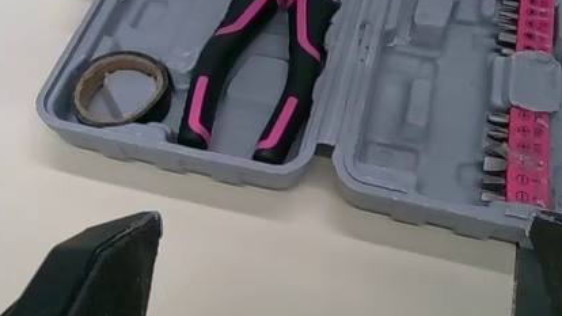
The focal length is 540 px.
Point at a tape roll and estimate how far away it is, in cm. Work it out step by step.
Position in the image: (103, 67)
Edge pixels: (73, 93), (172, 82)
Size in the image = sqrt((172 - 73)**2 + (93 - 82)**2) = 100 px
True size ~ 4.3 cm
Depth = focal length * true size / size in the image = 540 * 4.3 / 100 = 23.2 cm
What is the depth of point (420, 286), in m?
0.20
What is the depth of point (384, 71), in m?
0.24
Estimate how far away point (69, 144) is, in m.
0.23
